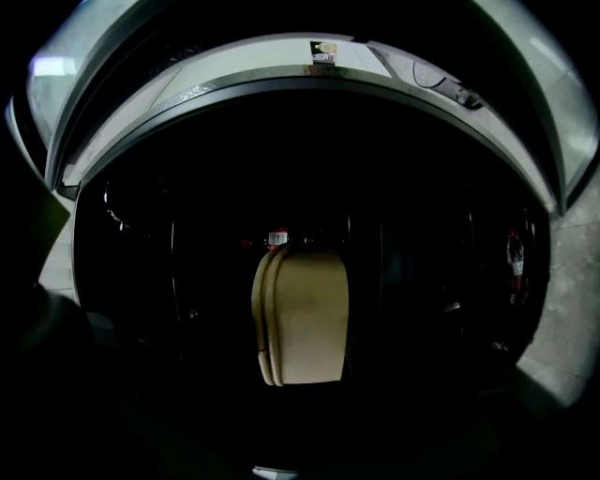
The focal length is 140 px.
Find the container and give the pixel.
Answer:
[302,317]

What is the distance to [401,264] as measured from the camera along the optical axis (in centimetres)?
35.0

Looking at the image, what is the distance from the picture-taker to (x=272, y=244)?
0.254 meters

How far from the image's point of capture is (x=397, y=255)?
0.349m
